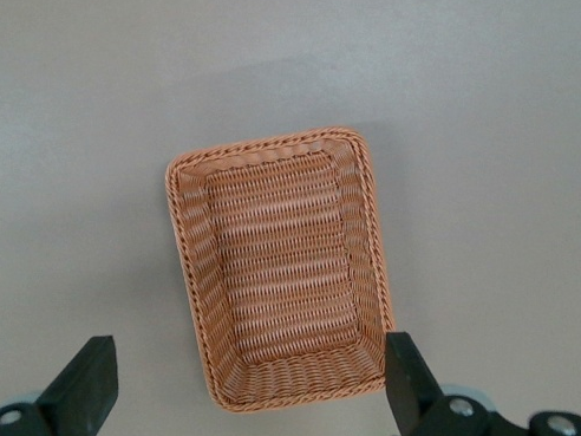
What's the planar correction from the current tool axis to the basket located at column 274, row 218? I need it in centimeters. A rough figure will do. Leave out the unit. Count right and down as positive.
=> [1, 5]
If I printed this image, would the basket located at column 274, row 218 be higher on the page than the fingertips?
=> yes
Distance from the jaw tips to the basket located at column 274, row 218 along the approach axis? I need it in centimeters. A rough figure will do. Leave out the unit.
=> 44
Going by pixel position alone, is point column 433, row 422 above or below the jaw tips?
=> below
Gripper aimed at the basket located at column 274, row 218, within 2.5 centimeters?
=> no
